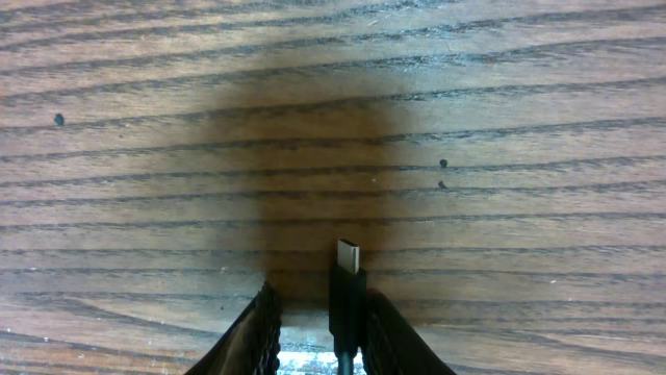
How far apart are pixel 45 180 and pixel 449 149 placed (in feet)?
0.369

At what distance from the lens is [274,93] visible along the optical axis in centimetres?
8.8

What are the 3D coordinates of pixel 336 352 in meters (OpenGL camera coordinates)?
(0.002, -0.048, -0.097)

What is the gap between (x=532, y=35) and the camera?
0.082 metres

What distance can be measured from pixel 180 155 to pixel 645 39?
0.121 meters

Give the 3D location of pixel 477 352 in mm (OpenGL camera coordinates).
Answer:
(43, -49, -98)

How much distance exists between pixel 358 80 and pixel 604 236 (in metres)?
0.078

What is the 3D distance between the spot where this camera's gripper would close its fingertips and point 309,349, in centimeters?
1.6

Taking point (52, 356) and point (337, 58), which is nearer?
point (337, 58)

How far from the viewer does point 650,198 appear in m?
0.088

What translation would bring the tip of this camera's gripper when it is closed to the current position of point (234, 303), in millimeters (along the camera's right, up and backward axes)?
(-28, 0, -4)

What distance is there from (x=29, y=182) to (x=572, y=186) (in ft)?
0.492

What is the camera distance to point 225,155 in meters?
0.091

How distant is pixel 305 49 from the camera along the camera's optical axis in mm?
85

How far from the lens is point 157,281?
9.9 cm

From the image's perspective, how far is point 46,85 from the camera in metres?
0.090

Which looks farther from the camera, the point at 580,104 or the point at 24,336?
the point at 24,336

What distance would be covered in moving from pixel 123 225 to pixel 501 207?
10.6 centimetres

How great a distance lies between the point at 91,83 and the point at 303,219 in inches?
2.65

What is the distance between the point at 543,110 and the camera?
0.085 metres

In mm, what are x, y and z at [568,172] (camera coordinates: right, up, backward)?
(63, 4, -88)

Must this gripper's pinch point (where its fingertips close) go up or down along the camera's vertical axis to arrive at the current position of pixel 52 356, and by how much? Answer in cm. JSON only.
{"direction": "down", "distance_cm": 1.9}

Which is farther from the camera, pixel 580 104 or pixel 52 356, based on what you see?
pixel 52 356

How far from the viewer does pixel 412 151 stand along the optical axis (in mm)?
89

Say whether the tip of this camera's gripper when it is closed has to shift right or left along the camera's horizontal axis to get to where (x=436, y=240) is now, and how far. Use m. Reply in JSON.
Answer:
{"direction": "right", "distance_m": 0.029}
